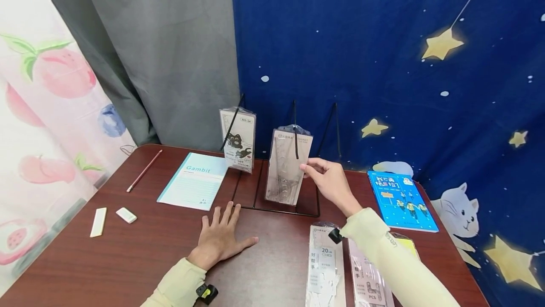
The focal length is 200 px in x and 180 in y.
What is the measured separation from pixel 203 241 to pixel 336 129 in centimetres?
45.9

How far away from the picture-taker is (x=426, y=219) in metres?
0.593

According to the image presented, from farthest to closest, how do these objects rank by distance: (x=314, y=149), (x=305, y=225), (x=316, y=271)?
(x=314, y=149) > (x=305, y=225) > (x=316, y=271)

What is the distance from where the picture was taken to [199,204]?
545 millimetres

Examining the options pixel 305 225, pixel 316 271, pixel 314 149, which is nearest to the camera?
pixel 316 271

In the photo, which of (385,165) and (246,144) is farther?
(385,165)

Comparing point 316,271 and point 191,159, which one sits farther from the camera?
point 191,159

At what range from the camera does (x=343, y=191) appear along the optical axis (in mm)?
402

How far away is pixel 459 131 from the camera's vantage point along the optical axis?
556 millimetres

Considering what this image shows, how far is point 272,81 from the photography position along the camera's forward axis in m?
0.485

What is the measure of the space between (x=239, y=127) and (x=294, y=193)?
0.744 feet

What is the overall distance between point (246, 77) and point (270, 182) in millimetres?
289

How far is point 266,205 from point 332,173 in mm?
246

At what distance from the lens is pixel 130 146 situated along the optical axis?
25.33 inches

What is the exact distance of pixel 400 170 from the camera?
71.5 cm

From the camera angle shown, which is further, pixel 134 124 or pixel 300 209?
pixel 134 124

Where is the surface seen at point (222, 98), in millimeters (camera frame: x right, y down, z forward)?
(-146, -161, 534)

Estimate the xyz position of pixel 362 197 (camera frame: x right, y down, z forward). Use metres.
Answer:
(0.306, 0.175, 0.721)

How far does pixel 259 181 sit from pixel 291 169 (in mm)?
201

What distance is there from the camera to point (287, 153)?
45.0cm

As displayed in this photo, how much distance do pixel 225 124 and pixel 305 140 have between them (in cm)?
19.7

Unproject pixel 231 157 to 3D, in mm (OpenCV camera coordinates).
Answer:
(-129, 13, 563)

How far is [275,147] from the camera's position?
44.8 cm
